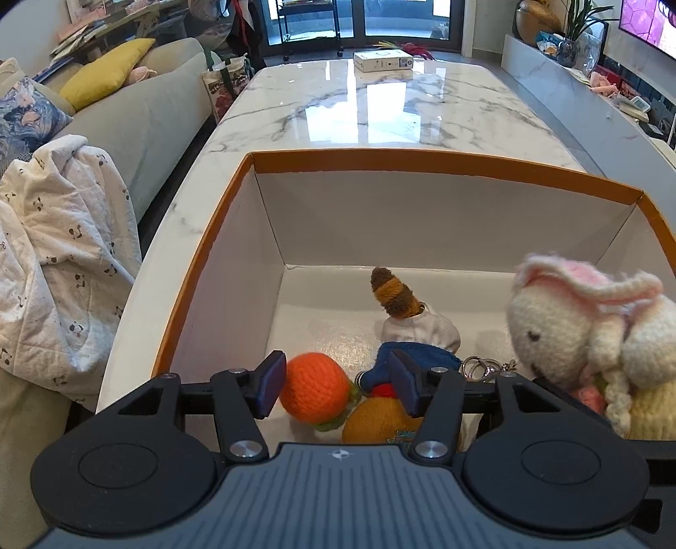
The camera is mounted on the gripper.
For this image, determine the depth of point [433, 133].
Approximately 0.390 m
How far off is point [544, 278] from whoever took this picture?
Approximately 0.126 m
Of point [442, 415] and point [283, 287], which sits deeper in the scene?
Point [283, 287]
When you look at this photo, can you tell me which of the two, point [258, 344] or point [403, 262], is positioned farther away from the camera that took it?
Point [403, 262]
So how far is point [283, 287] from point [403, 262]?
Approximately 0.098 m
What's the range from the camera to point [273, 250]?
Approximately 0.235 m
